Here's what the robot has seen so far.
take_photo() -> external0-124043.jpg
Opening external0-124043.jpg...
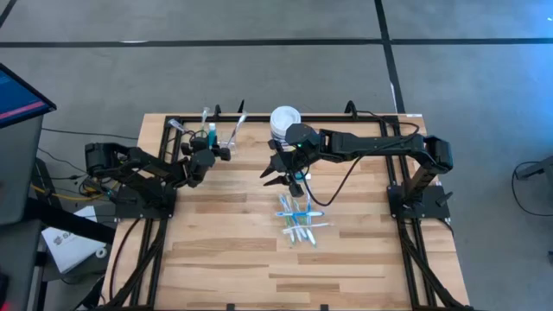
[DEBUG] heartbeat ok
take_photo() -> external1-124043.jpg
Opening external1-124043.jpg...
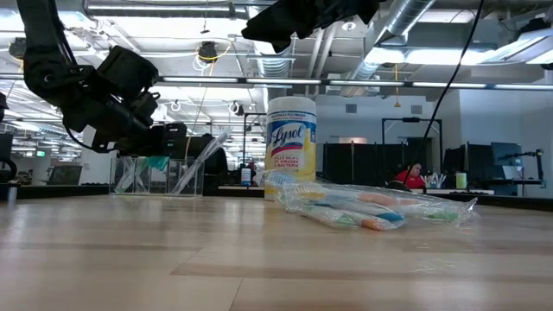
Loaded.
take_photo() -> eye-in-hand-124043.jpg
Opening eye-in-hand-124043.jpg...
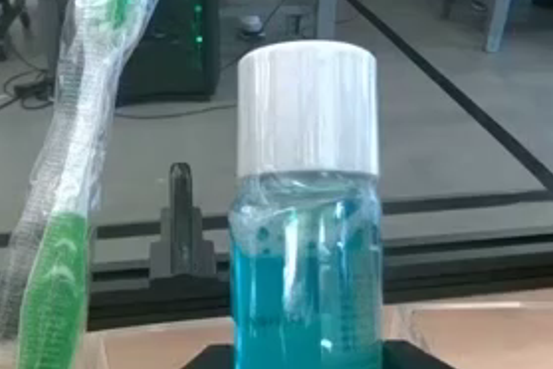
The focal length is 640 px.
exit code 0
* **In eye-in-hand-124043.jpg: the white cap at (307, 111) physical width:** 21 mm
